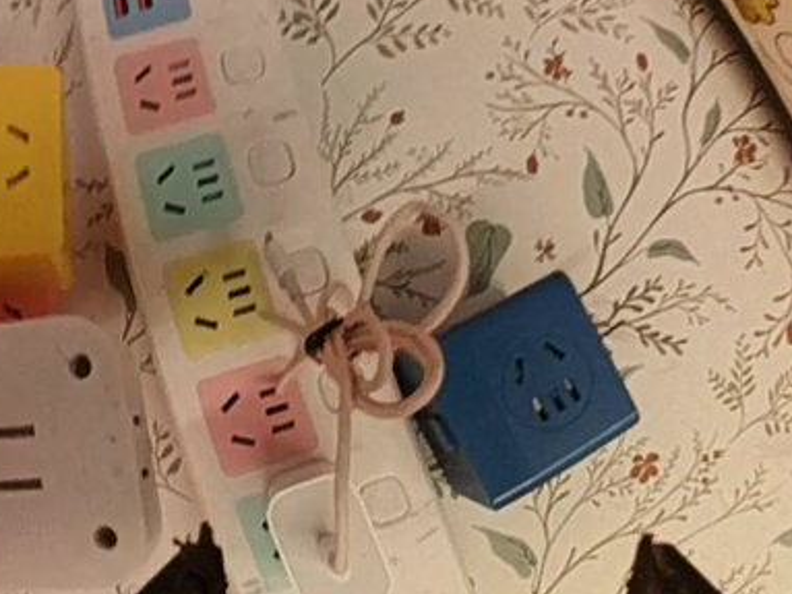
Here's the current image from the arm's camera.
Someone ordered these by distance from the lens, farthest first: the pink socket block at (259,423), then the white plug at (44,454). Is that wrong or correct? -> Correct.
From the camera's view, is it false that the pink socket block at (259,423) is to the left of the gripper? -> No.
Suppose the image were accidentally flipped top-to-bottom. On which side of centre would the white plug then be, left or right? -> Left.
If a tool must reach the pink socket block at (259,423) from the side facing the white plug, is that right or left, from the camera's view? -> Left.
